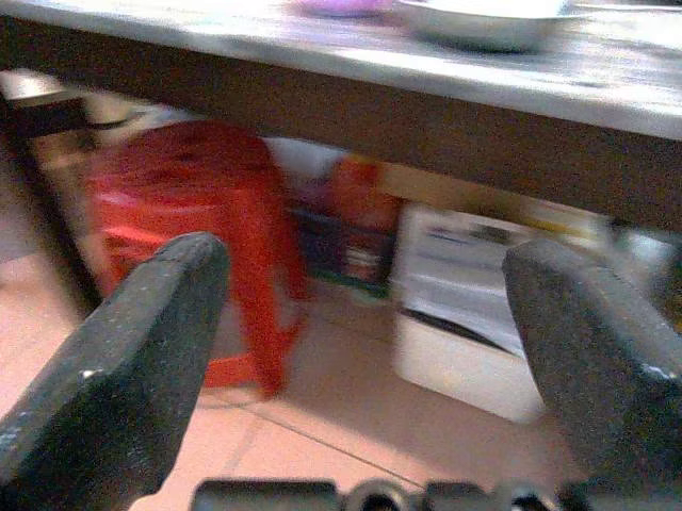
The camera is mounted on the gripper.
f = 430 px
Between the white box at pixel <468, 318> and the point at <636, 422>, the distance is 73.9 cm.
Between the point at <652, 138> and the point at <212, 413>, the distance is 88.3 cm.
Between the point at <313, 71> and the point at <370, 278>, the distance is 79.4 cm.
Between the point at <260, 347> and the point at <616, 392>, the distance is 79.0 cm.
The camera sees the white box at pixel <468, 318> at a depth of 77.0 cm.
